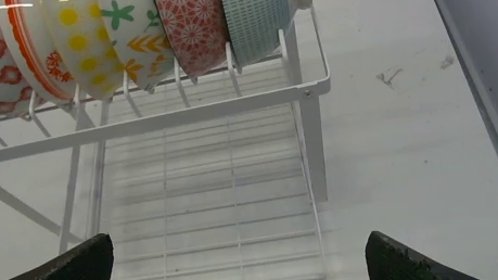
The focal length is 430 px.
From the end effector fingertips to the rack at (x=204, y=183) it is 41.0 cm.
